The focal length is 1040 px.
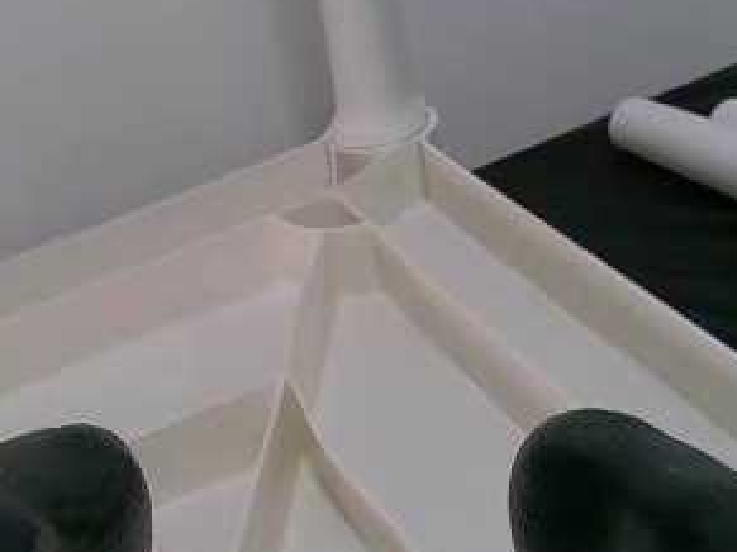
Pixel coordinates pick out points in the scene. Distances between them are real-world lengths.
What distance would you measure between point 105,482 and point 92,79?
0.49 meters

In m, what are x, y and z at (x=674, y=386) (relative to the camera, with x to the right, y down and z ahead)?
(0.103, 0.038, 0.359)

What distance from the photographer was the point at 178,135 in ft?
1.86

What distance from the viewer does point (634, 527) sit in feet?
0.26

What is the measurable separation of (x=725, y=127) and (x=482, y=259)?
13.0 cm

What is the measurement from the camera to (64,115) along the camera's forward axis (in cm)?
54.8

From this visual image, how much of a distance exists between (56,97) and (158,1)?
0.07 metres

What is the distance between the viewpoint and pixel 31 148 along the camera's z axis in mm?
548

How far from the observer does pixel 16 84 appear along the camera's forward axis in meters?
0.53

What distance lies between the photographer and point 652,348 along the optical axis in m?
0.36

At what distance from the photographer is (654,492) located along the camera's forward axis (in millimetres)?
80

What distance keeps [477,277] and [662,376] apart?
109 mm

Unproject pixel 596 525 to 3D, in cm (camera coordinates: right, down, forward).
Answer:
(1.9, 2.1, 8.7)

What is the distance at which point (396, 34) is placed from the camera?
1.649ft

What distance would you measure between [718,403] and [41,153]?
1.227 ft

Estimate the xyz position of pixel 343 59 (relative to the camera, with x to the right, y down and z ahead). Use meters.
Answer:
(-0.013, -0.103, 0.506)

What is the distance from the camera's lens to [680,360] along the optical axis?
1.163 ft
